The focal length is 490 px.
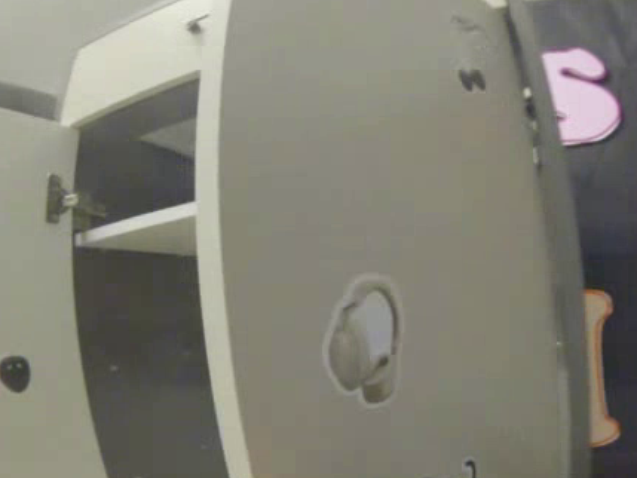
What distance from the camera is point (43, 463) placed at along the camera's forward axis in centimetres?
38.4

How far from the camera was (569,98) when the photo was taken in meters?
0.714

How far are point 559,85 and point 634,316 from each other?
0.473 m

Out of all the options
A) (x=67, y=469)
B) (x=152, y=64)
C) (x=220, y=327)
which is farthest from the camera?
(x=152, y=64)

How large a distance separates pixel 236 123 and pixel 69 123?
1.600 ft

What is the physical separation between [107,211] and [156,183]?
4.86 inches

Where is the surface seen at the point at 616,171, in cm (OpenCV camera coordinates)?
(47.0, -14.8, 66.0)

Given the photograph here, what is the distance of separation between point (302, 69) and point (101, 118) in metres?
0.440

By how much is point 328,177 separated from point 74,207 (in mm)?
445

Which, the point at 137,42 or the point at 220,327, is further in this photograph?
the point at 137,42

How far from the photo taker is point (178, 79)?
0.468 meters

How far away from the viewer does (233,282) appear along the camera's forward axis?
0.138 meters

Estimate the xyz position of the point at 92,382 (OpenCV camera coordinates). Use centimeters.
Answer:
(-27.5, 17.2, 49.6)

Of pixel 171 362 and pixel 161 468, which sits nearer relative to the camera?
pixel 161 468

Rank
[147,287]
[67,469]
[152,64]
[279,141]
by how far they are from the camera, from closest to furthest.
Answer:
[279,141] < [67,469] < [152,64] < [147,287]

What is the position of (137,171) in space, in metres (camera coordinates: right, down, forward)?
(-0.258, -0.116, 0.639)

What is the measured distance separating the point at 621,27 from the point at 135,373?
1063 millimetres

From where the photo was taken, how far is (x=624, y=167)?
65.5cm

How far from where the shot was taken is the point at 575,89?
71.2 cm

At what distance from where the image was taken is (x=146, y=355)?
23.71 inches

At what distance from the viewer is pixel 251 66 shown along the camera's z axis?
0.160m

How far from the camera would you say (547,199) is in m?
0.314

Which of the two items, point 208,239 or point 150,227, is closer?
point 208,239
